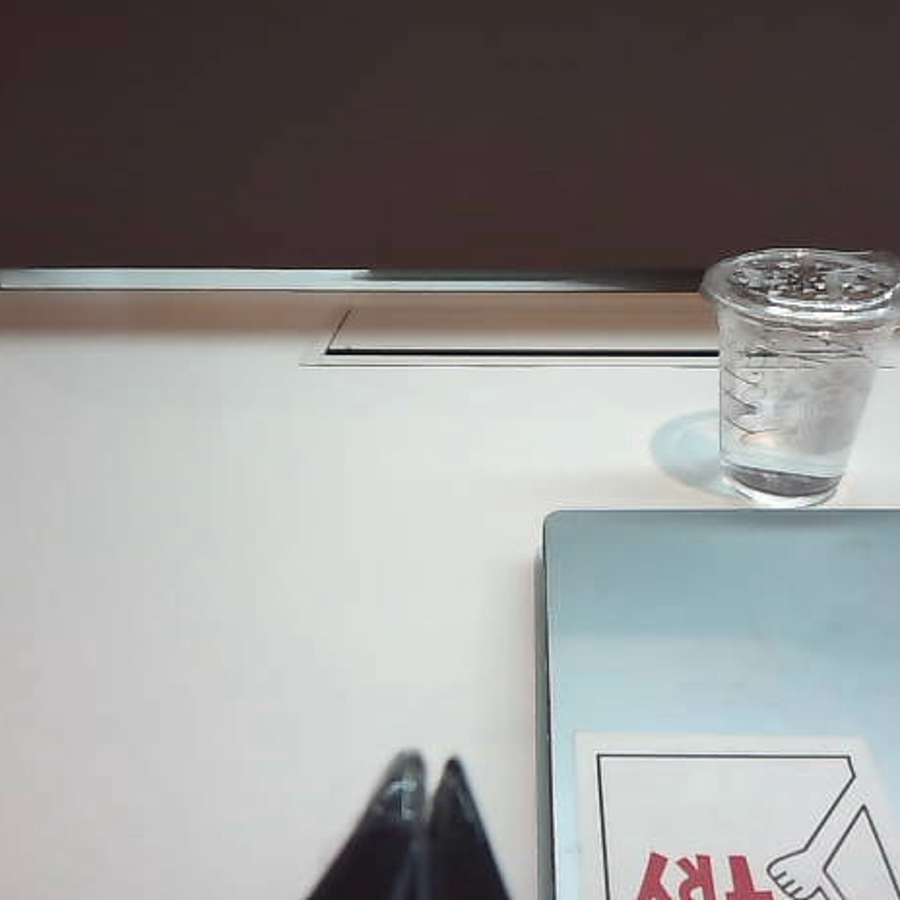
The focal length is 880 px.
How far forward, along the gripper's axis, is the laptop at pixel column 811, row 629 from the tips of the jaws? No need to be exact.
About 7 in, forward only.
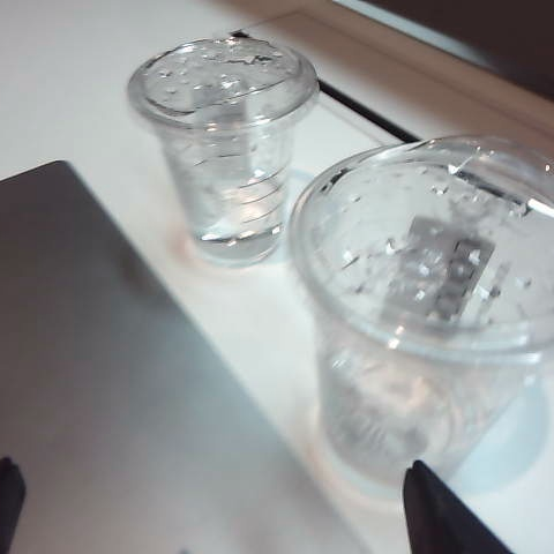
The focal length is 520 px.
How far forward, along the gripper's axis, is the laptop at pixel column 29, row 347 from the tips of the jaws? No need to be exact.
About 6 in, forward only.
